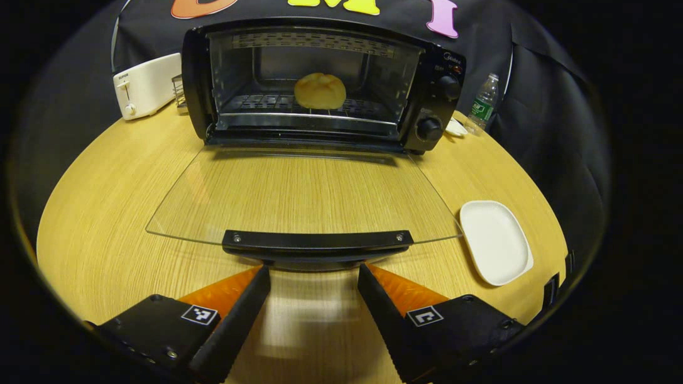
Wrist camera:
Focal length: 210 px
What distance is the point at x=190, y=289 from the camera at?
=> Approximately 104 mm.
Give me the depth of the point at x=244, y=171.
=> The point at x=244, y=171 sits about 208 mm away.
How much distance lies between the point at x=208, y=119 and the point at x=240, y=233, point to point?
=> Close to 181 mm.
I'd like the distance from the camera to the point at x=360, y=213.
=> It's roughly 192 mm from the lens.
